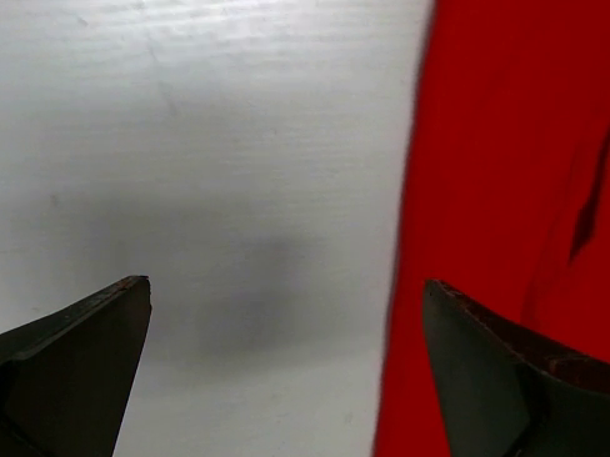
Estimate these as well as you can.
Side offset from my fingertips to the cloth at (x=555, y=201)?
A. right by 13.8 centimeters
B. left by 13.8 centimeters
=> A.
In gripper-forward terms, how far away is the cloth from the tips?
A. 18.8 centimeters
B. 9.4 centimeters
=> B.
